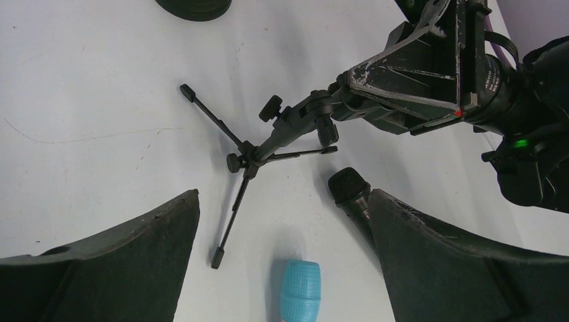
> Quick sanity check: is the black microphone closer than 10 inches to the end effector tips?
yes
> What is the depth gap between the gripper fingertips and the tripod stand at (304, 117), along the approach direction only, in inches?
2.5
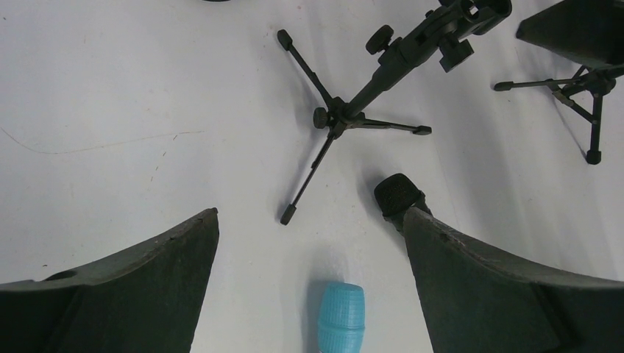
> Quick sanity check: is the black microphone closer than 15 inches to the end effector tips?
yes
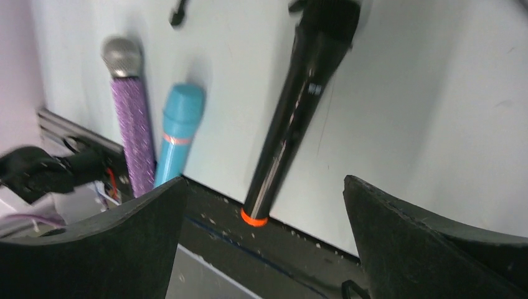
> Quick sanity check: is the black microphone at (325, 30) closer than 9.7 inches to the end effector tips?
yes
